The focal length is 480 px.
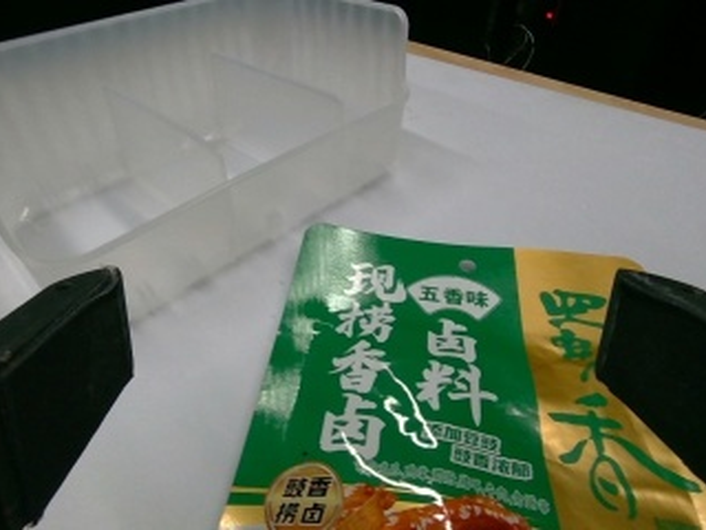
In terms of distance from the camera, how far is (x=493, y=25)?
169.1 cm

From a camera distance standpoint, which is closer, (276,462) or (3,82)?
(276,462)

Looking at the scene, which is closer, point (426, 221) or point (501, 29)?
point (426, 221)

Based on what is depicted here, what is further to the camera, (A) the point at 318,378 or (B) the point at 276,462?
(A) the point at 318,378

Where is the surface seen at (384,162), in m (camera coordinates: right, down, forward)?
(0.020, -0.065, 0.306)

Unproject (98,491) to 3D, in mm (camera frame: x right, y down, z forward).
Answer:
(-88, 78, 159)

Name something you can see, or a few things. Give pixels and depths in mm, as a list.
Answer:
- container (186,144): 228 mm
- sachet (426,376): 184 mm

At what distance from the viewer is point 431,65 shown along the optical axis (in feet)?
1.52

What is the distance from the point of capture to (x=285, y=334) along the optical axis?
202mm

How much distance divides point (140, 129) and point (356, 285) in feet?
0.50

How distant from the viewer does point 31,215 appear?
0.27 meters

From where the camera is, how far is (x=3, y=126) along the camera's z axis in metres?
0.24

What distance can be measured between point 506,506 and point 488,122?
0.961 ft

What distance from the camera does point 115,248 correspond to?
18.1 centimetres

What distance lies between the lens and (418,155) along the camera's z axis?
0.33 m

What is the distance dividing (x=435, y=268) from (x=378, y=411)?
0.280 ft

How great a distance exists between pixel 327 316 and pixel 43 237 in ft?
0.57

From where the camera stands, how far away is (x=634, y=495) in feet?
0.52
